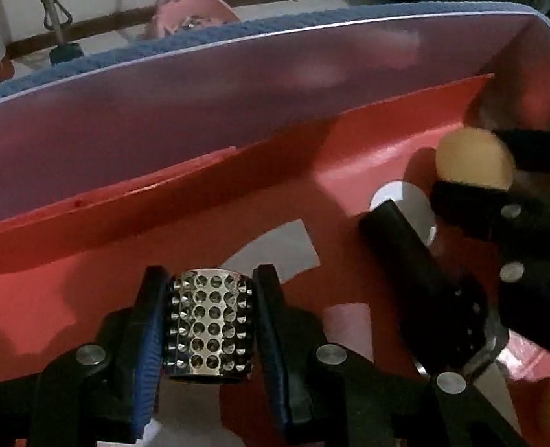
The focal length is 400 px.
[INFO] the spot at 313,61 observed depth (inches): 5
[INFO] depth to the spot at 255,213 (inches): 6
[INFO] estimated depth of the spot at 334,251 (inches): 6
[INFO] farther item, the spot at 133,13 vs the spot at 391,77: spot at 133,13
[INFO] the spot at 423,40 distance from lens (inches): 5
